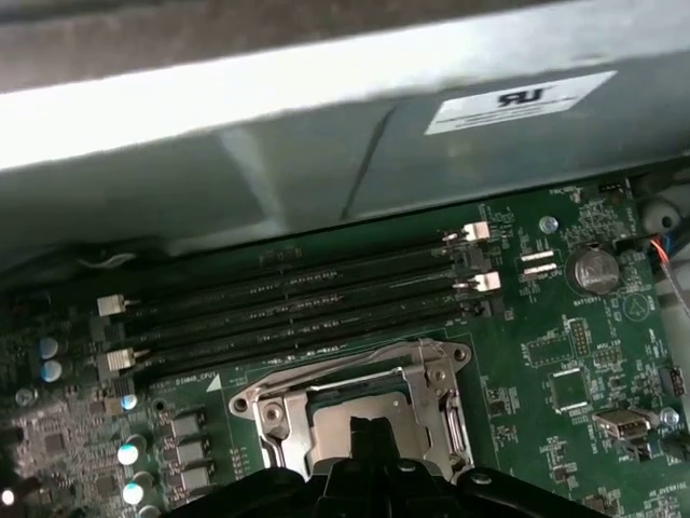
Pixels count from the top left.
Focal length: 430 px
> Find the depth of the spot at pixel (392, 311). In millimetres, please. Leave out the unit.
179
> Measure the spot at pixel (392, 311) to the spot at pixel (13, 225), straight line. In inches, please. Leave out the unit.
5.1
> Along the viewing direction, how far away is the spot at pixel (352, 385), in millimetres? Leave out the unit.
174
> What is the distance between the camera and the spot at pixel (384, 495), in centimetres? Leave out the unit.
10.4
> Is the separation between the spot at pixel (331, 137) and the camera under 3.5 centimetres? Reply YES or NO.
NO
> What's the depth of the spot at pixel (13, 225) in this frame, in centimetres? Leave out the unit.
10.2
